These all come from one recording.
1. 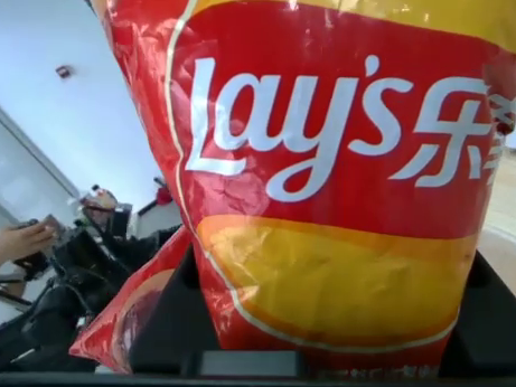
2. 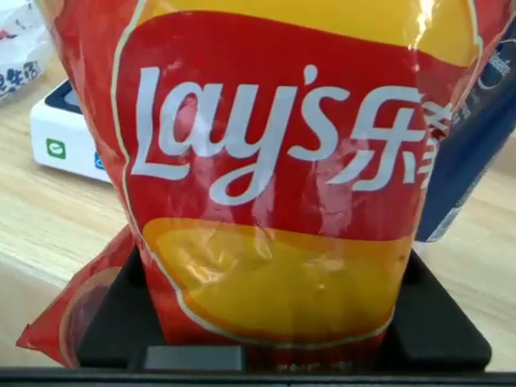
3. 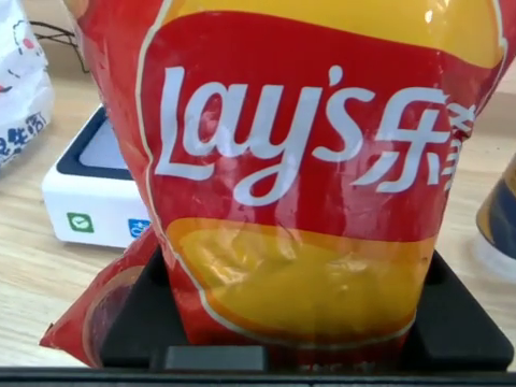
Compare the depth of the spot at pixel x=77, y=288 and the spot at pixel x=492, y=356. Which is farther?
the spot at pixel x=77, y=288

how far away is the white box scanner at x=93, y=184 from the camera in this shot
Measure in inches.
around 9.4 inches

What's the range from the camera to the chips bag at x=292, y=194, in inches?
around 2.3 inches

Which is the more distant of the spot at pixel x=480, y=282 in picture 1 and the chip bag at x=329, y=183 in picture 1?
the spot at pixel x=480, y=282 in picture 1

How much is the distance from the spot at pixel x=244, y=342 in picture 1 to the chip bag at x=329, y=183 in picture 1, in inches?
around 1.3 inches

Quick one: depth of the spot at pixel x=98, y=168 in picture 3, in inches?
around 9.7 inches

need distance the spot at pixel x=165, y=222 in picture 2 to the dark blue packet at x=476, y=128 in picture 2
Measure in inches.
around 9.2 inches

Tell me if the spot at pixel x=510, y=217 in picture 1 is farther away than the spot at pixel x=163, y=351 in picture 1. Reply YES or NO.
YES

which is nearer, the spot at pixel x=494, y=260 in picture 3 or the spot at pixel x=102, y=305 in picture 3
the spot at pixel x=102, y=305 in picture 3

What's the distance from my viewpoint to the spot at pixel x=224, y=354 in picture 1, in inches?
around 2.5 inches

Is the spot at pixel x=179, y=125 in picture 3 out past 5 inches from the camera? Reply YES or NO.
NO

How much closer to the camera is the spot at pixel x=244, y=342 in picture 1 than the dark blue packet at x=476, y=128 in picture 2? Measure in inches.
6.3 inches

